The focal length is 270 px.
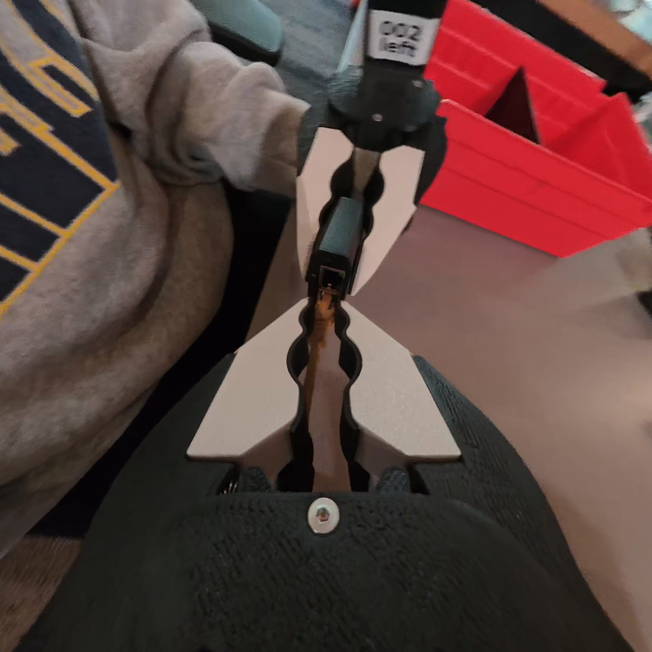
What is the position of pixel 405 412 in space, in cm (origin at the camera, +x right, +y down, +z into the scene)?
(2.2, 2.4, 7.4)

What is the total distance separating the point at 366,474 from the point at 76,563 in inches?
7.21

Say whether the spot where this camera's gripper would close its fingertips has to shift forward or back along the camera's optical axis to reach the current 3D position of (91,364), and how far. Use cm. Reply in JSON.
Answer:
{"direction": "forward", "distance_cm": 1.9}

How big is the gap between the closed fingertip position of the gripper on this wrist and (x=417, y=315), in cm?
14.4

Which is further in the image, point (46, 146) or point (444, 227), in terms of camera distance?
point (444, 227)

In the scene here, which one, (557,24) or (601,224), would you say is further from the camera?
(557,24)

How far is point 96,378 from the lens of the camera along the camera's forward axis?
0.565ft

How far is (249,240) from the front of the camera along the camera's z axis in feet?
0.972

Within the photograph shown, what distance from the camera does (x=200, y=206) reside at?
0.268 metres

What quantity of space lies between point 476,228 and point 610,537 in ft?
1.086

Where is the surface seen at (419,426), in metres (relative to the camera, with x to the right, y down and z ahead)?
(0.024, 0.026, 0.071)

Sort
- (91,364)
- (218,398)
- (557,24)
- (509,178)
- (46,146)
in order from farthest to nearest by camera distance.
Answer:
(557,24) > (509,178) > (91,364) > (46,146) > (218,398)

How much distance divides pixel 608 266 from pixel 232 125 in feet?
1.715

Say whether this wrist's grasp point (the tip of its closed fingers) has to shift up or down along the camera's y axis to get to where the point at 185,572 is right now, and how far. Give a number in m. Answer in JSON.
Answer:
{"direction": "down", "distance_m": 0.053}

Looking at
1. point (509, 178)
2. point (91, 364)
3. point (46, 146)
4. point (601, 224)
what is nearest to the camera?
point (46, 146)

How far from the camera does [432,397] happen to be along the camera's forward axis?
0.259 ft

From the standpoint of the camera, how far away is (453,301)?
0.941 feet

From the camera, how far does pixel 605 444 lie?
280 mm

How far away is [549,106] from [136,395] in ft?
1.925

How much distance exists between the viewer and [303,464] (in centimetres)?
19.2

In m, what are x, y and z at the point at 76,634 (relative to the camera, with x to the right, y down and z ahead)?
(-0.035, 0.043, 0.038)

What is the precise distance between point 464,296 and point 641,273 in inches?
14.25

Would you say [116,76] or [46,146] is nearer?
[46,146]

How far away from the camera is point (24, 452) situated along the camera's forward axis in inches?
5.54

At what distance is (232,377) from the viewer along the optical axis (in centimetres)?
8.6

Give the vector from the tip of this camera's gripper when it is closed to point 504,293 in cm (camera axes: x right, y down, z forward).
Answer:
(20.5, -2.4, 16.0)

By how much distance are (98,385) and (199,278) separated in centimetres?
10.9
